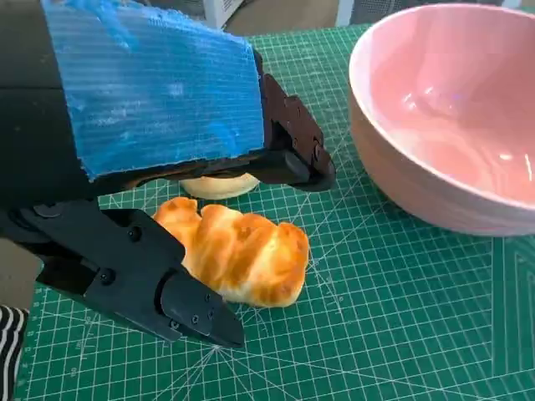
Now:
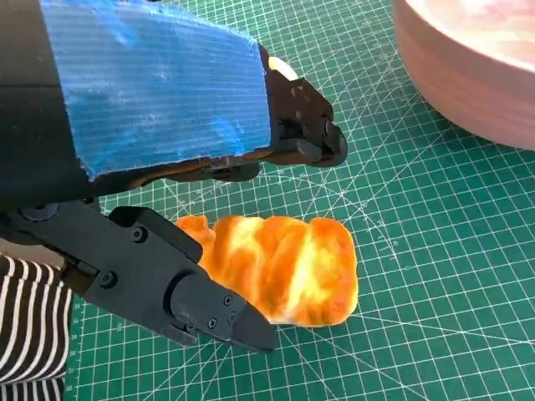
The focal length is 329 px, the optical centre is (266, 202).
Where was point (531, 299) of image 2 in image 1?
[444, 352]
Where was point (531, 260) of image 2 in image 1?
[446, 318]
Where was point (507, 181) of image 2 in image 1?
[431, 251]
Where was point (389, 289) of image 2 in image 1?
[334, 340]
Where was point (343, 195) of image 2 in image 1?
hidden
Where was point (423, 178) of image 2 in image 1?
[366, 242]
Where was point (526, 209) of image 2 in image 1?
[444, 275]
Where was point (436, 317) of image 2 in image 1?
[372, 366]
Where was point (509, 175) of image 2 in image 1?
[432, 246]
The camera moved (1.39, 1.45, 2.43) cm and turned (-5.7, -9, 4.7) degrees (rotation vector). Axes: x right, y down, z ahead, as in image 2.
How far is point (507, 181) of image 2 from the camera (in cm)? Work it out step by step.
Same point in image 1: (431, 251)
Lens distortion: small
With the camera's turn undone = (431, 251) rotated by (5.7, 9, -4.7) degrees = (503, 204)
Parallax in y = 204 - 181 = 23 px
Pixels from centre = 204 - 202 = 2 px
Depth = (focal length · move down - pixels from centre · move ahead) / parallax = (329 · 1.45 - 2 · 2.43) / 23 = (477.05 - 4.86) / 23 = 472.19 / 23 = 20.5 cm
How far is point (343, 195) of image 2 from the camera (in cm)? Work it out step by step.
Same point in image 1: hidden, so can't triangulate
Depth ≈ 21.9 cm
